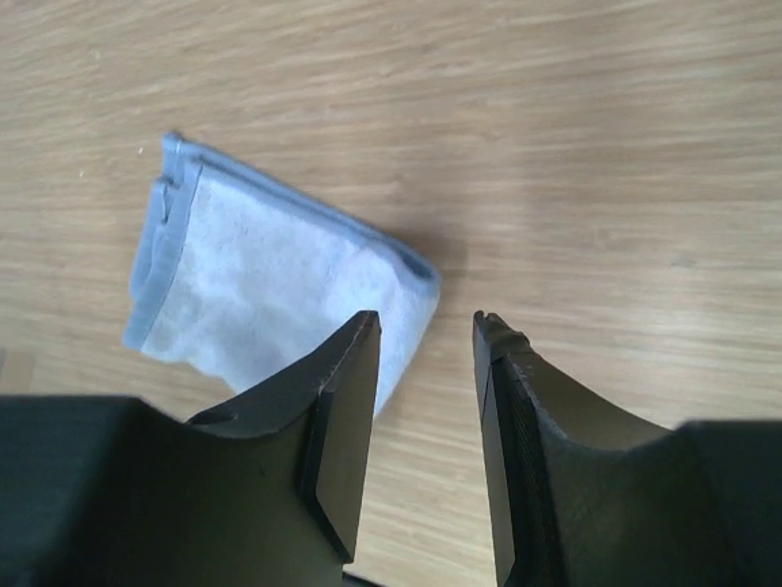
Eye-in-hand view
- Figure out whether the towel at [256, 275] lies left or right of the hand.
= left
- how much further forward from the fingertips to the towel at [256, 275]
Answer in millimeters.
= 124
